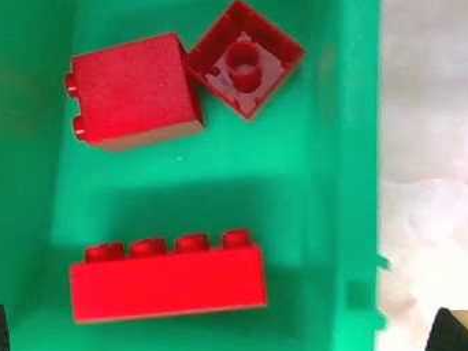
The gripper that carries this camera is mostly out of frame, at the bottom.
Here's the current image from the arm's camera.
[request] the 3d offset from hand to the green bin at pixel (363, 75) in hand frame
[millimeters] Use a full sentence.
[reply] Using the gripper's own axes, the move from the fingertips to the green bin at pixel (363, 75) is 37 mm right, 28 mm up and 58 mm forward.
